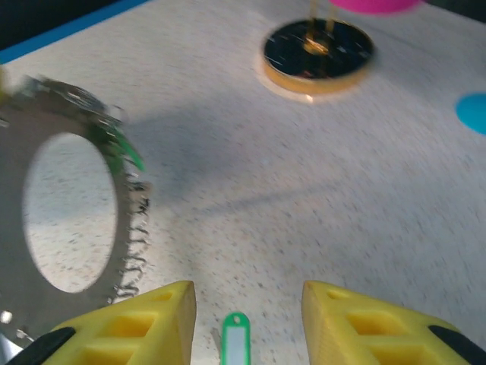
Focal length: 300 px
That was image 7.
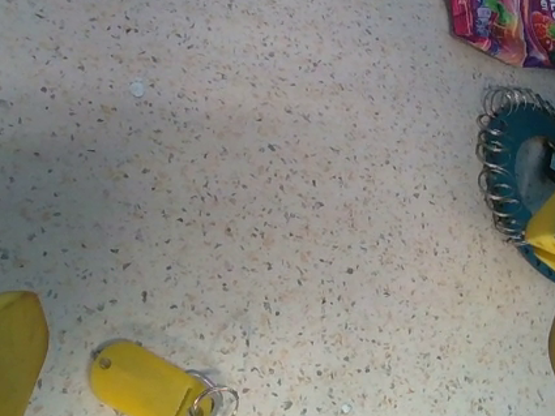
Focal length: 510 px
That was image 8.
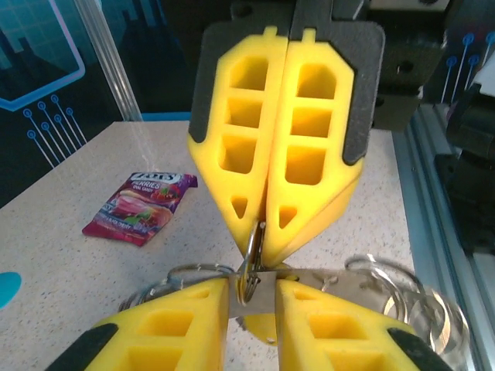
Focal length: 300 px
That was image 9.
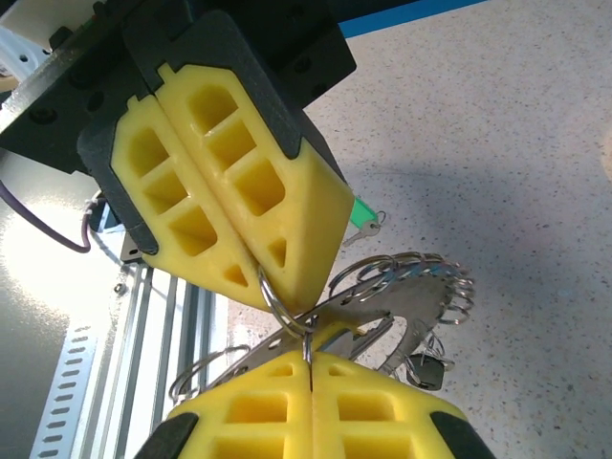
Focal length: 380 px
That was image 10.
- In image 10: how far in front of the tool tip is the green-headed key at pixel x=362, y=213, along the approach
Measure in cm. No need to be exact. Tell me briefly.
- Close to 28 cm.
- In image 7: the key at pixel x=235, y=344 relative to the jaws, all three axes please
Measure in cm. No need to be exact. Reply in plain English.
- Should be 1 cm to the left, 15 cm down and 9 cm forward.
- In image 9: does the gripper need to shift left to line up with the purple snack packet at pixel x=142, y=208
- yep
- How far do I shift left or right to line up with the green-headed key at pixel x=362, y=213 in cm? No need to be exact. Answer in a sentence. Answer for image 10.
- It comes to 5 cm to the right.
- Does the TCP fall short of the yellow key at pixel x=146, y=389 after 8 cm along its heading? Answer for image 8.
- nope
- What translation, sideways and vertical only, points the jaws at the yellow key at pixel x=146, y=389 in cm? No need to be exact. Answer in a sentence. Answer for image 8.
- Move 6 cm to the left and 10 cm down.
